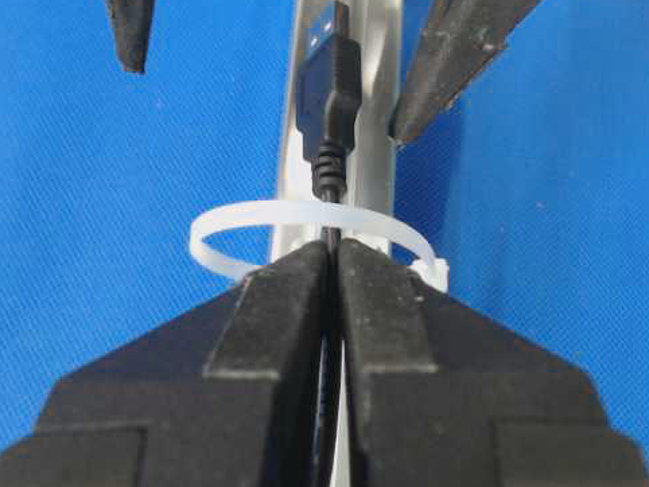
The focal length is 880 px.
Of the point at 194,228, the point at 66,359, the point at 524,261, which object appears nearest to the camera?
the point at 194,228

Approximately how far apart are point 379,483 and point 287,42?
0.218 meters

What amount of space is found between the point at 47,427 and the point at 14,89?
0.194 meters

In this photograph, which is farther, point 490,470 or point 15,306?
point 15,306

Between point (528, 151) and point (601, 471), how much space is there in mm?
196

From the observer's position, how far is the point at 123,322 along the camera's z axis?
232mm

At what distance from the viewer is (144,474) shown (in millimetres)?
80

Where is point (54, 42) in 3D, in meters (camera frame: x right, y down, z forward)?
(-0.081, -0.061, 0.264)

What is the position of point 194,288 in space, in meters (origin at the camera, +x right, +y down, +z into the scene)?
(-0.035, 0.012, 0.237)

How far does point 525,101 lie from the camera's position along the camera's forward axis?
27.1 centimetres

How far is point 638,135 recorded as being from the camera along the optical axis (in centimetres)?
27.0

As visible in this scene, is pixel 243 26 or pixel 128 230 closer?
pixel 128 230

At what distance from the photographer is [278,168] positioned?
234mm

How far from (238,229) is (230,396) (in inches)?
6.10

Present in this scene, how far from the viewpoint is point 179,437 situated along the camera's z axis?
83 millimetres

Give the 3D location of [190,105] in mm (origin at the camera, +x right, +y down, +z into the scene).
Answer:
(-40, -41, 259)

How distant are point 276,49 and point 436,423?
0.203 m

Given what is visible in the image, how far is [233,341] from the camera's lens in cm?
10.6

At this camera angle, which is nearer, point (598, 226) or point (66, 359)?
point (66, 359)

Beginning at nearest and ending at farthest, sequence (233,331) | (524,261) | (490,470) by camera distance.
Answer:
1. (490,470)
2. (233,331)
3. (524,261)

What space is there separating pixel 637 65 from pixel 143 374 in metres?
0.231

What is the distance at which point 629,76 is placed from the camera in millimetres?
278

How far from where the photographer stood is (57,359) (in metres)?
0.226
